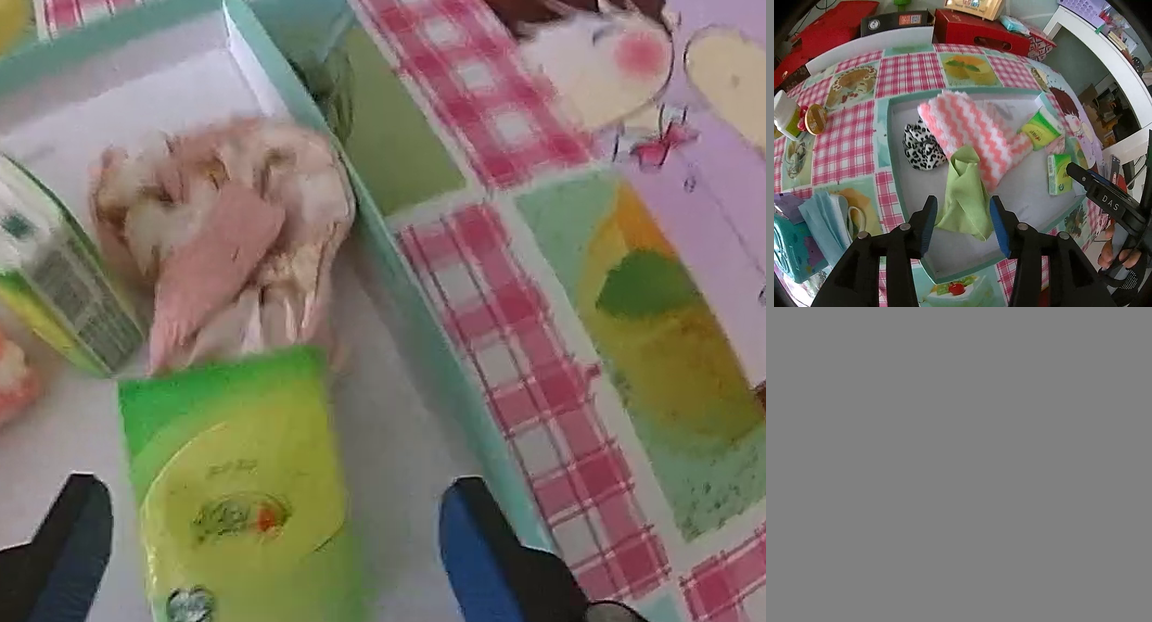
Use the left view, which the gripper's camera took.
- the surface at [212, 280] depth estimate: 6.3 inches
- depth to the surface at [604, 211]: 8.0 inches
- the surface at [404, 285] camera range: 6.4 inches
